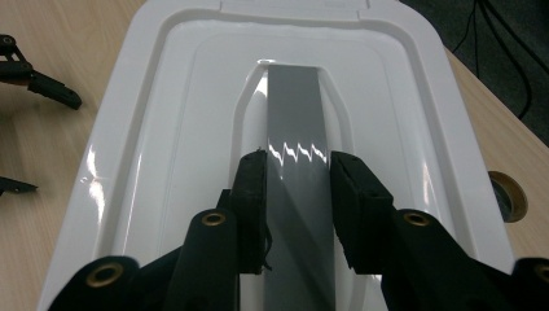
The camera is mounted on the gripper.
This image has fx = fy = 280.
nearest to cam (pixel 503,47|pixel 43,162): pixel 43,162
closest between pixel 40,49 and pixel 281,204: pixel 281,204
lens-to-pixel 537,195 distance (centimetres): 27
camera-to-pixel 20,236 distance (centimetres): 23
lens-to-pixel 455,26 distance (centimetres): 123
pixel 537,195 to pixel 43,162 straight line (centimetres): 46
